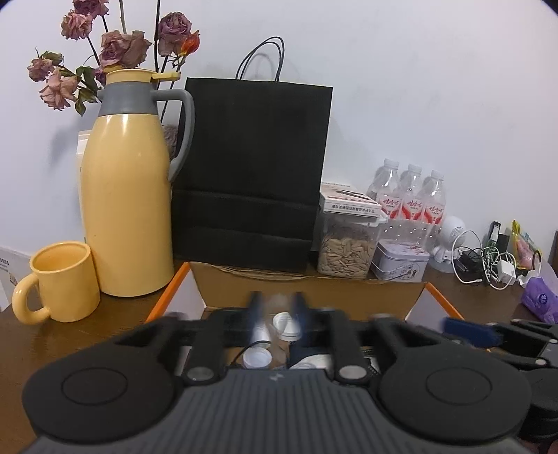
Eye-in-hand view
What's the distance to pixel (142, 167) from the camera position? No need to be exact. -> 290 mm
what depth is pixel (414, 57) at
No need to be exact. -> 436 mm
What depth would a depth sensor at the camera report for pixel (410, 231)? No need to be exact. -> 525 mm
